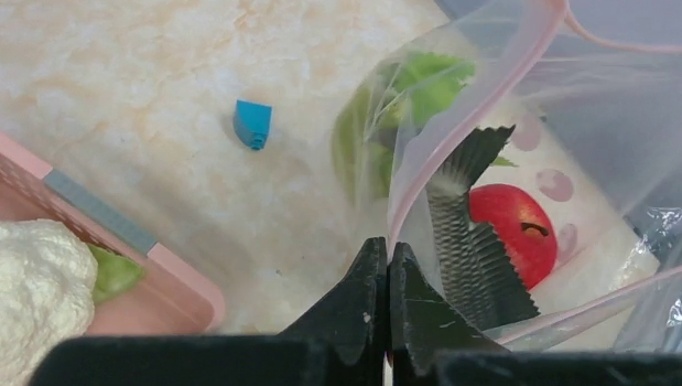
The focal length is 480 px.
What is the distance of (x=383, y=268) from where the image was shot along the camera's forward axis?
0.385 ft

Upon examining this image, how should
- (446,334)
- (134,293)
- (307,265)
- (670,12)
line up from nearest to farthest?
(446,334) < (134,293) < (307,265) < (670,12)

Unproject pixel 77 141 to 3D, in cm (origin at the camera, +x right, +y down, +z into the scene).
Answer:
(-21.7, -4.3, 41.5)

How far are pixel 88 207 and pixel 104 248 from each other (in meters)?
0.057

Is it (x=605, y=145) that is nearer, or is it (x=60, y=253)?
(x=60, y=253)

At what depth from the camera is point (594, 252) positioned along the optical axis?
1.782ft

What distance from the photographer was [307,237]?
44.5 centimetres

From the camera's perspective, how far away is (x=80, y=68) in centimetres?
43.7

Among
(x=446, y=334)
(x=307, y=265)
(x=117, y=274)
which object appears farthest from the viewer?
(x=307, y=265)

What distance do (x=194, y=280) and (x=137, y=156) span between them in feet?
0.513

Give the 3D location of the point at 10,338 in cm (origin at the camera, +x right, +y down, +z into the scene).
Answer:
(-18.5, 8.2, 28.4)

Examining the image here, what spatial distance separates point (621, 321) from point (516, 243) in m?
0.369

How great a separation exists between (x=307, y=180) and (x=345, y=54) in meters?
0.159

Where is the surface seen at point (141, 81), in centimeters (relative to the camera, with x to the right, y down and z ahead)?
(-18.0, -10.2, 44.9)

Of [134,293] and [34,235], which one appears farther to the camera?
[134,293]

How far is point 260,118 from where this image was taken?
43.7 cm

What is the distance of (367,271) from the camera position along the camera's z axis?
113 mm

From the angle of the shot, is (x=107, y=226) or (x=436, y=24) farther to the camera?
(x=436, y=24)

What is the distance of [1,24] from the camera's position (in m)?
0.431

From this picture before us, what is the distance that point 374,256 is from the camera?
126 mm

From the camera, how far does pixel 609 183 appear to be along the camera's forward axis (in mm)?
586

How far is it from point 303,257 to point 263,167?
0.093 m

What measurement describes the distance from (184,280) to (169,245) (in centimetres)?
9.5
